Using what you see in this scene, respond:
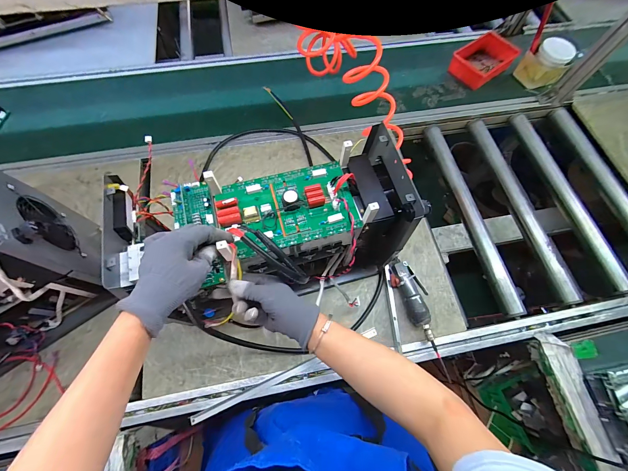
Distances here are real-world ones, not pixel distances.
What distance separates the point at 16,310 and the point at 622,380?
1187mm

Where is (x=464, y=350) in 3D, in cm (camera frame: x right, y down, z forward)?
(32.3, 24.6, 59.2)

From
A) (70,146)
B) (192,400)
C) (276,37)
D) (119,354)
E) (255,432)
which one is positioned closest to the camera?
(119,354)

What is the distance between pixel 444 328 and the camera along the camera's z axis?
2.019 feet

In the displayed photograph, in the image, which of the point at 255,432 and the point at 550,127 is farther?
the point at 550,127

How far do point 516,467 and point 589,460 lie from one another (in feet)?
1.664

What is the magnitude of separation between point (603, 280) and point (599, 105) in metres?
0.710

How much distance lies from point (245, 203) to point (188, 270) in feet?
0.528

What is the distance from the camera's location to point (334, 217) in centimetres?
43.4

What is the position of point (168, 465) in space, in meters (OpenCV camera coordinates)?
(-0.360, 0.567, 0.684)

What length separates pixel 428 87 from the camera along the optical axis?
920mm

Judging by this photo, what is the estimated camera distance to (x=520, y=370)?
0.896 m

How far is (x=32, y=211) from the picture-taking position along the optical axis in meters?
0.459

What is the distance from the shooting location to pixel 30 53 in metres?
0.914

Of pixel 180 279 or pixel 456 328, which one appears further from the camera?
pixel 456 328

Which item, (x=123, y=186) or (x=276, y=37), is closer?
(x=123, y=186)

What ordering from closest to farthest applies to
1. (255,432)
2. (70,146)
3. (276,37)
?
(255,432), (70,146), (276,37)

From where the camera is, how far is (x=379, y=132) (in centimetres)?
46.6

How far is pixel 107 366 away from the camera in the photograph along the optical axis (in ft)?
0.868

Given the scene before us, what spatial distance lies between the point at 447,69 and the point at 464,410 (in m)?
1.031

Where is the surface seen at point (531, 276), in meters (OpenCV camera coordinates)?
(1.001, 0.186, 1.274)

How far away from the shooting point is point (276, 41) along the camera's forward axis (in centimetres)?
98.0

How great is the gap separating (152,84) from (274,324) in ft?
3.006
